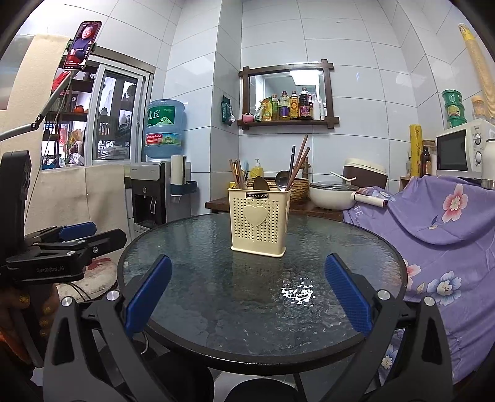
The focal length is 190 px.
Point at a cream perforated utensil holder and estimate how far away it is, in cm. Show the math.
Location: (258, 214)
Opposite edges: (231, 221), (287, 224)
Apparent span = sqrt((287 - 231)**2 + (224 - 221)**2) = 56 px
Actual span ~ 13.4 cm
Distance from the camera = focal length * actual span / apparent span = 190 * 13.4 / 56 = 45.5 cm
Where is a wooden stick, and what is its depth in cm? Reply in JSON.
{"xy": [289, 183], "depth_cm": 43.1}
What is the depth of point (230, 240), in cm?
53.8
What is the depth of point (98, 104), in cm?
82.6
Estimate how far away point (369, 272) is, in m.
0.33
